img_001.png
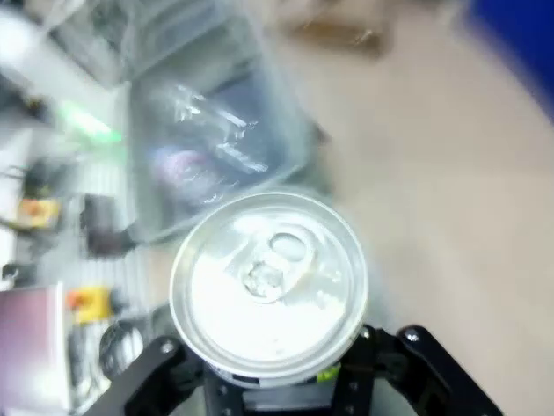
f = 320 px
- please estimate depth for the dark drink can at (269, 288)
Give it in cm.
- Close to 8.9 cm.
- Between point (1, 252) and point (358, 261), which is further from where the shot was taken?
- Farther: point (1, 252)
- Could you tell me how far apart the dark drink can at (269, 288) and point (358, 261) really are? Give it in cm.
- Looks like 2.7 cm.
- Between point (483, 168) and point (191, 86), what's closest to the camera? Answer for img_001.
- Point (483, 168) sits closer.
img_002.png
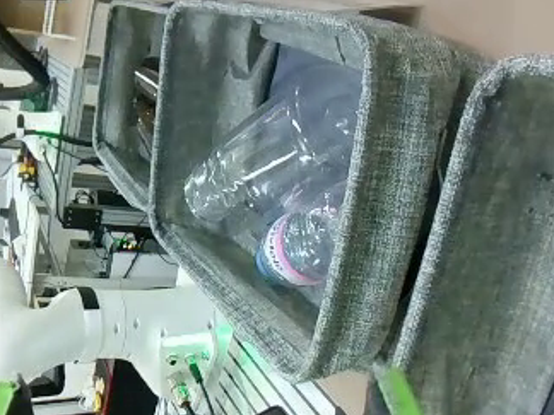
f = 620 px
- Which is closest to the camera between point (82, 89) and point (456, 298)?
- Point (456, 298) is in front.
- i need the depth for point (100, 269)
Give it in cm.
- 257.3 cm, roughly.
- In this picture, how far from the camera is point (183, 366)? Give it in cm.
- Estimated at 92.7 cm.
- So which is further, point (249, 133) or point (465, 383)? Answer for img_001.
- Point (249, 133) sits farther back.
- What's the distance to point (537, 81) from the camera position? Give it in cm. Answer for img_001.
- Close to 33.2 cm.
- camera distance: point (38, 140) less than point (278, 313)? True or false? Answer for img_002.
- false
